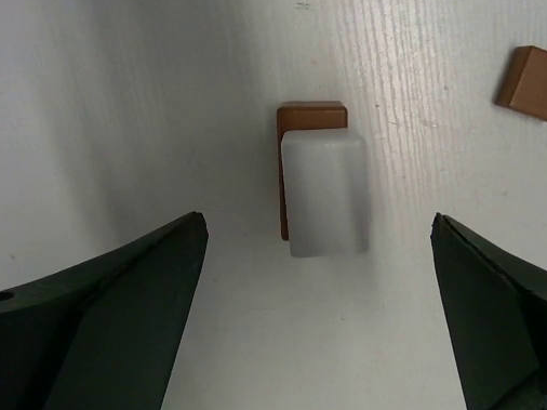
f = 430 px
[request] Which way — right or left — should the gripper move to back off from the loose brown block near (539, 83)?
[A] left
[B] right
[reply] [A] left
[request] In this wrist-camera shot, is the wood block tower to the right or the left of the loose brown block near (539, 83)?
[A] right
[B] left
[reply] [B] left
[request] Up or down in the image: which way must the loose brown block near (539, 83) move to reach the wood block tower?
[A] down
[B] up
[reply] [A] down
